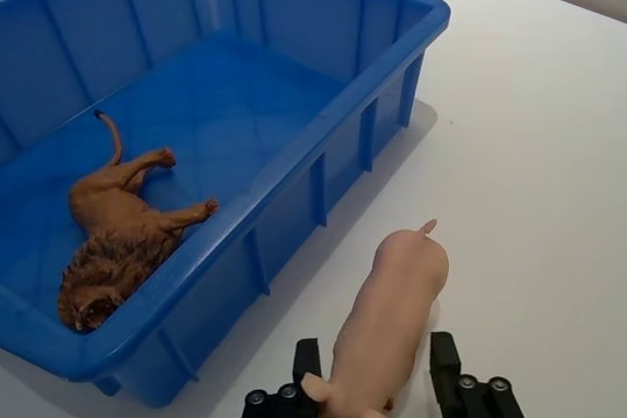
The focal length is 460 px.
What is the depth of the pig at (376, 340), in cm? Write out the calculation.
True size: about 2.8 cm
Endpoints: (344, 326), (415, 358)
Size in pixels = sqrt((415 - 344)^2 + (358 - 326)^2) = 78 px
Depth = focal length * true size / size in pixels = 460 * 2.8 / 78 = 16.5 cm
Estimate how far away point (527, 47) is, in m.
0.369
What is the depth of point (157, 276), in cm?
13.5
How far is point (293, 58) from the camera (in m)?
0.315
